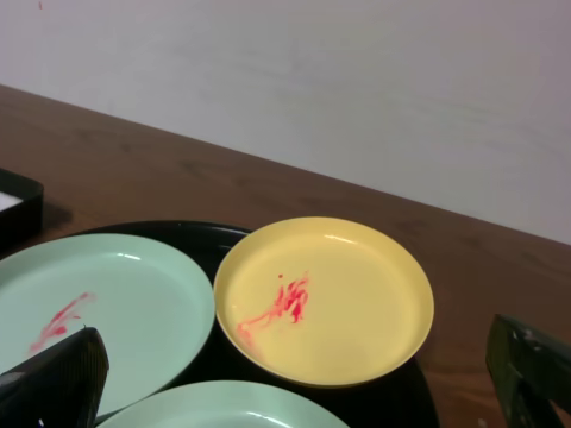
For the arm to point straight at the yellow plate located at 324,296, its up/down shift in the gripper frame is 5.6 inches down.
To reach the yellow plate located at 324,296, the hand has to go right.
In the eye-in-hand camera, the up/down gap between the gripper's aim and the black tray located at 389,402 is 6.7 inches down.
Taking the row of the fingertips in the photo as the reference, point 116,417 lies below it.
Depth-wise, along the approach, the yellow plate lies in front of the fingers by 8.4 inches.
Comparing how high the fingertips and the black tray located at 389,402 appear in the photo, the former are higher.
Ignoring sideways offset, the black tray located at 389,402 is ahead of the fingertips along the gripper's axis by 4.9 inches.
